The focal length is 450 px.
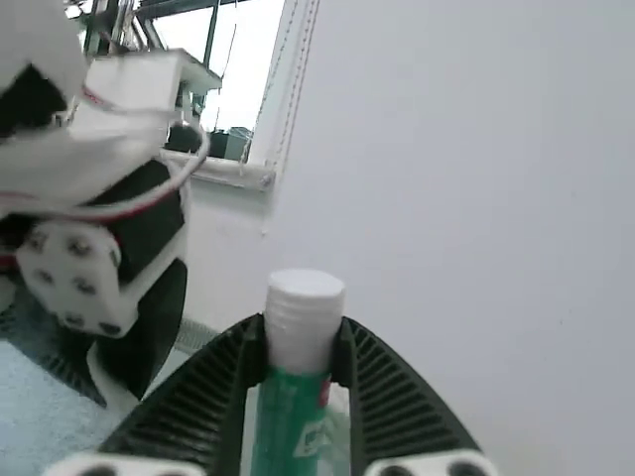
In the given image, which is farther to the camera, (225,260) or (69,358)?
(225,260)

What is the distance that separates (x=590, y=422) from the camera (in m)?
0.367

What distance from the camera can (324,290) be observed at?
0.399 ft

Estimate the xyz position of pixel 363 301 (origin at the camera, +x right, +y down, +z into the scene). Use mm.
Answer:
(41, 71, 504)

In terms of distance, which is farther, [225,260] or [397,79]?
[225,260]

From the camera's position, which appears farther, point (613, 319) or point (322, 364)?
point (613, 319)

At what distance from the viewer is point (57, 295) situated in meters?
0.112

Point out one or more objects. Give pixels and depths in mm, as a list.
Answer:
- glue stick [299,368]: 122 mm

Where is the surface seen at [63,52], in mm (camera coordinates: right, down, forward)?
(-64, -45, 108)

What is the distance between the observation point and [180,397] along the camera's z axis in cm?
9.0

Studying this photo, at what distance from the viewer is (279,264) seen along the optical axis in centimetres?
58.8

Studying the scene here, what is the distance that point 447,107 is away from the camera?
1.514 feet

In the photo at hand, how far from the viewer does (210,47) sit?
964 millimetres

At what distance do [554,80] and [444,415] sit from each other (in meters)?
0.404

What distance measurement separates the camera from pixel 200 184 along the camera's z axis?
2.303ft

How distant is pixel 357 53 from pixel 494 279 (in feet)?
1.028

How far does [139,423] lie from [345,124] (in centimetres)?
49.3
